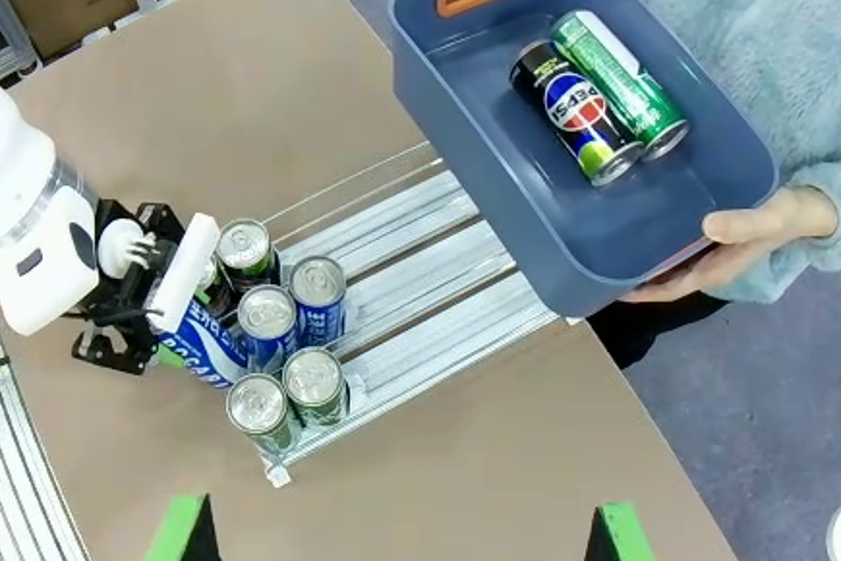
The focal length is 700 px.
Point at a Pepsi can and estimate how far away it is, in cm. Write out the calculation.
Pixel: (267, 310)
Edge pixels: (245, 330), (295, 326)
Apparent size = √((295 − 245)² + (330 − 326)²) = 50 px
Actual size ≈ 4.4 cm
Distance = focal length × actual size / apparent size = 700 × 4.4 / 50 = 61.6 cm
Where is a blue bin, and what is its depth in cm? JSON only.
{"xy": [629, 238], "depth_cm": 52.9}
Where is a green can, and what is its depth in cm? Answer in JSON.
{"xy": [586, 43], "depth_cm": 52.2}
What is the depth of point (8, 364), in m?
0.86
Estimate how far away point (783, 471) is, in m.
1.63
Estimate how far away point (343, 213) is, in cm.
79.4
